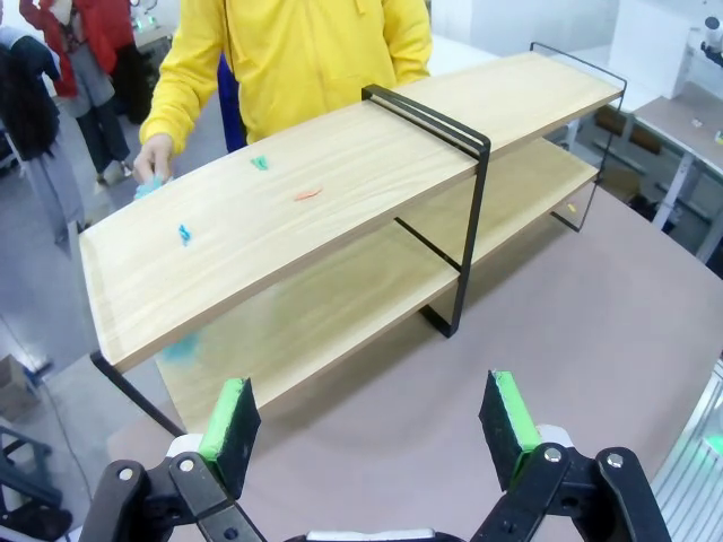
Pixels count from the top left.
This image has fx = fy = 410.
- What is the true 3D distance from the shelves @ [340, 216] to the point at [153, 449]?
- 493 millimetres
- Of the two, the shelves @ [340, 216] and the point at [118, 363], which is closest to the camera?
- the point at [118, 363]
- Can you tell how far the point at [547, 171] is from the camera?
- 684 millimetres
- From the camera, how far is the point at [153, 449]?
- 554 millimetres
